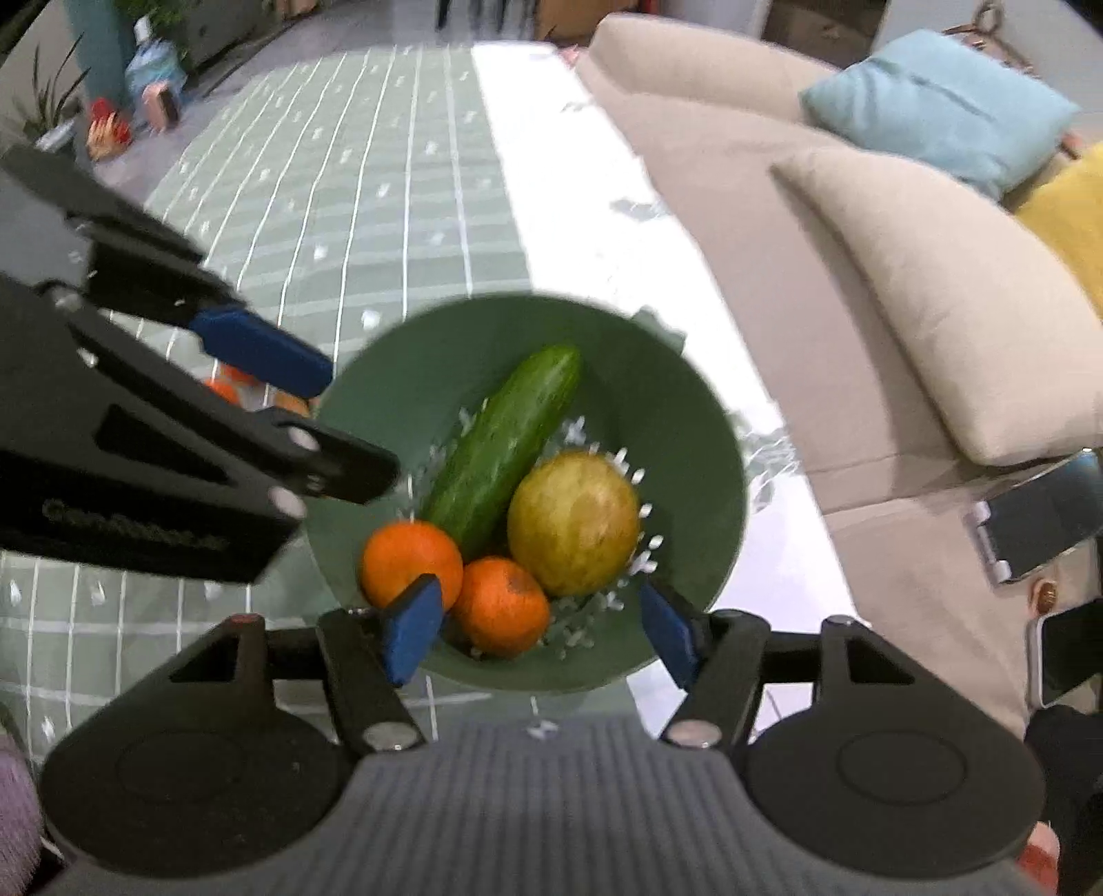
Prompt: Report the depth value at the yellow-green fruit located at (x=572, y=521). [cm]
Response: About 21.8 centimeters.

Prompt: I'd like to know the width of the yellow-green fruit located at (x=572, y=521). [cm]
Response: About 5.9 centimeters.

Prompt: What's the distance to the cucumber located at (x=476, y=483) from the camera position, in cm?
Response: About 23.9 centimeters.

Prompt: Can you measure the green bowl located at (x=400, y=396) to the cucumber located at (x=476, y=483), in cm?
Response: About 6.4 centimeters.

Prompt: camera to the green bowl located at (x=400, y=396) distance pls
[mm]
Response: About 258 millimeters.

